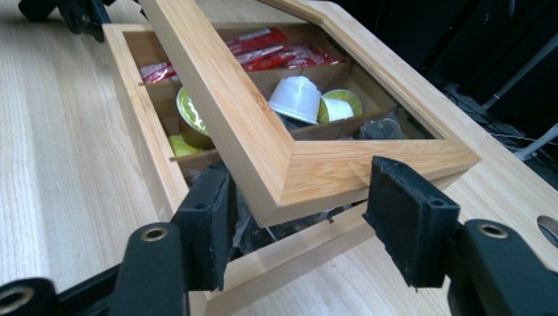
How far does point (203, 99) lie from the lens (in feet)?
0.41

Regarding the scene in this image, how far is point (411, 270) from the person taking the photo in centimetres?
7.4

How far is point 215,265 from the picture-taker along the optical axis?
0.07 meters

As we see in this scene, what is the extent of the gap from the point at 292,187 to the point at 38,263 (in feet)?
0.60

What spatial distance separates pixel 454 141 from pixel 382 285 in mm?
130

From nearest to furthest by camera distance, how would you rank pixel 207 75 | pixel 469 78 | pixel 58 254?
pixel 207 75 < pixel 58 254 < pixel 469 78

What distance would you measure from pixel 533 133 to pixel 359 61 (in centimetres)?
212.7

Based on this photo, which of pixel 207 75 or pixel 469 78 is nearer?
pixel 207 75

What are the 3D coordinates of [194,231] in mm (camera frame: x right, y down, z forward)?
(-21, 18, 70)

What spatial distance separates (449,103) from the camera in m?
0.46

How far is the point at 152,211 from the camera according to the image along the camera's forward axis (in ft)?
0.71

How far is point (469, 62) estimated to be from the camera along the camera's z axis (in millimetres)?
1845

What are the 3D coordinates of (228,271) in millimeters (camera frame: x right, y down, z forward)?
(-23, 51, 129)

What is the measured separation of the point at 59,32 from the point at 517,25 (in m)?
2.21

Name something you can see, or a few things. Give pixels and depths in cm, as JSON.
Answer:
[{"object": "white capsule", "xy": [299, 99], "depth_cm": 23.9}]

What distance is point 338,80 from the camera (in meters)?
0.30

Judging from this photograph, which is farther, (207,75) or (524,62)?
(524,62)

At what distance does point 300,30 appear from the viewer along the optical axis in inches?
12.64
